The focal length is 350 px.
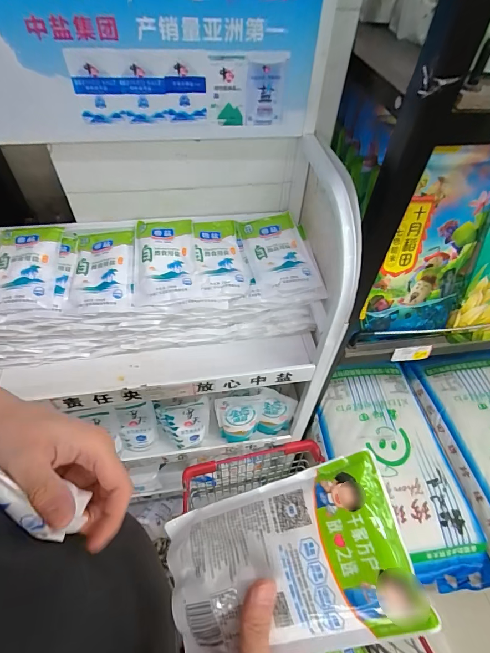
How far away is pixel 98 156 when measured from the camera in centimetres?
55.8

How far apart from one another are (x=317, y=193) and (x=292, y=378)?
1.108 ft

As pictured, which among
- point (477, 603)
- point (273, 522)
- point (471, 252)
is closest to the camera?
point (273, 522)

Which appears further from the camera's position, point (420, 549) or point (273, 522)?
point (420, 549)

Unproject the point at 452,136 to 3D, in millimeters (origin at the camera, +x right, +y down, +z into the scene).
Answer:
(254, -232, 423)

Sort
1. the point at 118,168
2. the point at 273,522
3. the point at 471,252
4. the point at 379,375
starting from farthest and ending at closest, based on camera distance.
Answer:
1. the point at 379,375
2. the point at 471,252
3. the point at 118,168
4. the point at 273,522

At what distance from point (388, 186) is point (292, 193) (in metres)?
0.235

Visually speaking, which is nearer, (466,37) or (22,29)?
(466,37)

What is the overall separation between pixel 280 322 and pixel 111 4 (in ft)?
1.623

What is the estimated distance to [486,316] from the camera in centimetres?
79.1

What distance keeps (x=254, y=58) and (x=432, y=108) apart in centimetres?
25.5

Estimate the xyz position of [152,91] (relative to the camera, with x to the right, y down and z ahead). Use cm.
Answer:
(-13.1, -33.4, 49.3)

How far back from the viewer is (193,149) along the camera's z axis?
573mm

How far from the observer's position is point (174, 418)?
2.508 ft

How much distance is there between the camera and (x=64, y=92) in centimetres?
47.7

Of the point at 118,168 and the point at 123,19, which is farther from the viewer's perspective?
the point at 118,168

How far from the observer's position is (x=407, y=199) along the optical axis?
48.3 cm

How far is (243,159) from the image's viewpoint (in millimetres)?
606

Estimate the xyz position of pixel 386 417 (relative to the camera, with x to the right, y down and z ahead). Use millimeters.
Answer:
(412, 263, 1006)

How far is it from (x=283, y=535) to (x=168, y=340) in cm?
43.2

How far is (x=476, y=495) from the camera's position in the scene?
0.919 m

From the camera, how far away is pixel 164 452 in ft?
2.720

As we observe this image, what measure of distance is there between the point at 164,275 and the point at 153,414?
0.345 meters
